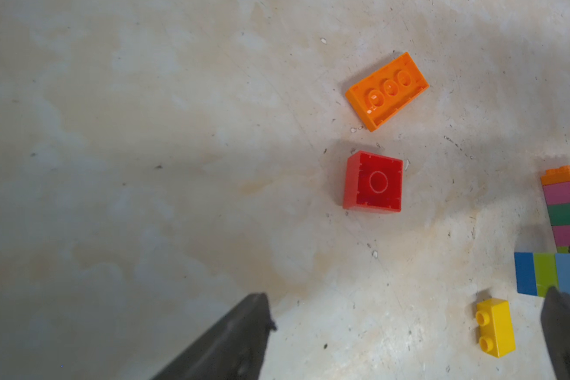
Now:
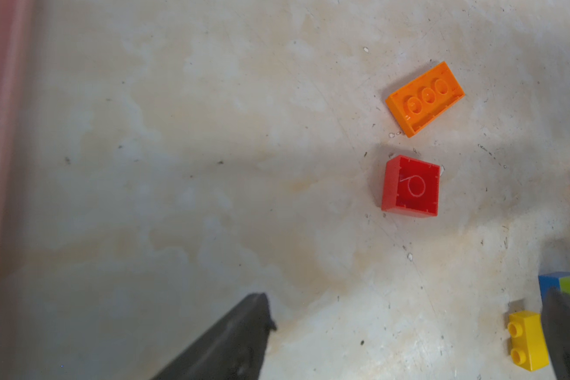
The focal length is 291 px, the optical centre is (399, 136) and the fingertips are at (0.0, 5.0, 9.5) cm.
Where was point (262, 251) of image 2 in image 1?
[210, 260]
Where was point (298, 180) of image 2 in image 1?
[250, 182]
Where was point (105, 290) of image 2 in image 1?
[21, 318]
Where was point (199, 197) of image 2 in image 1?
[134, 206]
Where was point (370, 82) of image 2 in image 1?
[329, 74]
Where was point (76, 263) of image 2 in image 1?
out of view
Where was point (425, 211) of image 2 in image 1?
[387, 208]
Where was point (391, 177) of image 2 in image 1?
[352, 174]
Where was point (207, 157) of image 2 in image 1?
[142, 162]
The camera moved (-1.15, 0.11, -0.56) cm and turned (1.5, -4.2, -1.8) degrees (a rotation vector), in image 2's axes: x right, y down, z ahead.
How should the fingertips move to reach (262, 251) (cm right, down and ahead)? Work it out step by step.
In image 1: (210, 260)
Lens distortion: small
Corrected for the turn = (210, 260) rotated by (-1.5, 4.2, 1.8) degrees = (233, 258)
Parallax in x = 233 - 262 = -29 px
Pixels from centre = 233 - 399 = -166 px
Depth = (focal length * move right - pixels from centre * move ahead) / parallax = (291 * (-1.15) - (-166) * (-0.56)) / (-29) = (-334.65 - 92.96) / (-29) = -427.61 / (-29) = 14.7 cm
Right of the camera ~ -7.0 cm
Down from the camera ~ 5.5 cm
Offset = (right, down, depth) - fingertips = (-7.0, 5.5, 14.7) - (0.0, 5.0, 9.5) = (-7.0, 0.5, 5.2) cm
Between the fingers? no
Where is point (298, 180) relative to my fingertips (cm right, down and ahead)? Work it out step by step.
In image 1: (250, 182)
Lens distortion: small
Corrected for the turn = (250, 182) rotated by (-1.5, 4.2, 1.8) degrees = (274, 184)
Parallax in x = 274 - 298 = -24 px
Pixels from centre = 274 - 399 = -125 px
Depth = (focal length * move right - pixels from centre * move ahead) / parallax = (291 * (-1.15) - (-125) * (-0.56)) / (-24) = (-334.65 - 70) / (-24) = -404.65 / (-24) = 16.9 cm
Right of the camera ~ -5.9 cm
Down from the camera ~ 2.4 cm
Offset = (right, down, depth) - fingertips = (-5.9, 2.4, 16.9) - (0.0, 5.0, 9.5) = (-5.9, -2.6, 7.4) cm
Between the fingers? no
